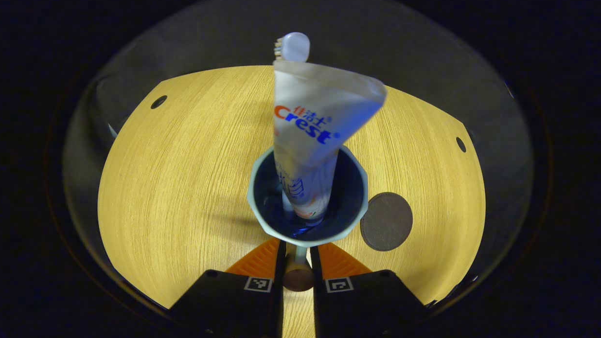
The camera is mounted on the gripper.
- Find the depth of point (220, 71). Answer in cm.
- It's 29.6 cm away.
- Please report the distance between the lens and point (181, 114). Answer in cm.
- Close to 22.6 cm.
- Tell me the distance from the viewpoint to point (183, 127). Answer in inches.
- 8.5 in.
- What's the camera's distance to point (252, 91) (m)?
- Maybe 0.257 m.
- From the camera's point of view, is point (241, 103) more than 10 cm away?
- Yes
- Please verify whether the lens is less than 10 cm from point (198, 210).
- No
